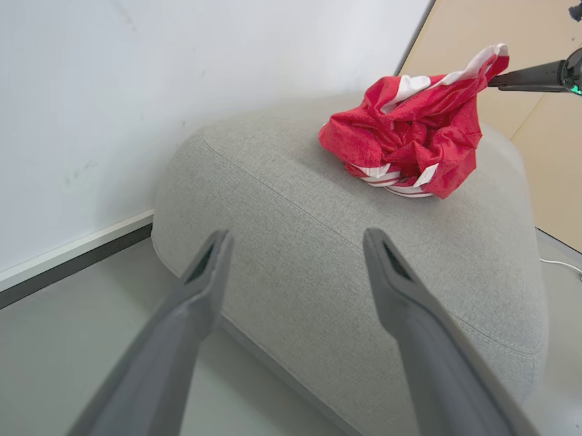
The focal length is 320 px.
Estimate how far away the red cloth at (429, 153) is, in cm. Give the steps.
Physical size: about 15.6 cm
Opposite edges: (407, 76), (443, 198)
Size in pixels = sqrt((443 - 407)^2 + (198 - 76)^2) = 127 px
Depth = focal length * physical size / size in pixels = 320 * 15.6 / 127 = 39.3 cm
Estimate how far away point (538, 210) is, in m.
1.369
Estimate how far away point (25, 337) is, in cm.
47.9
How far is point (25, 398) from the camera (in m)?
0.420
